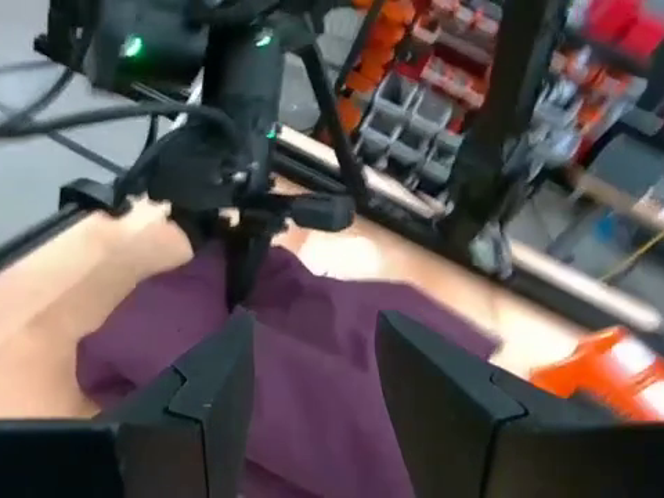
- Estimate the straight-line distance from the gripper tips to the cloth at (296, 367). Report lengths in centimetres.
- 20 cm.
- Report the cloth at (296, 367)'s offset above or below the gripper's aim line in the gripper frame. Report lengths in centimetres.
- 12 cm down.
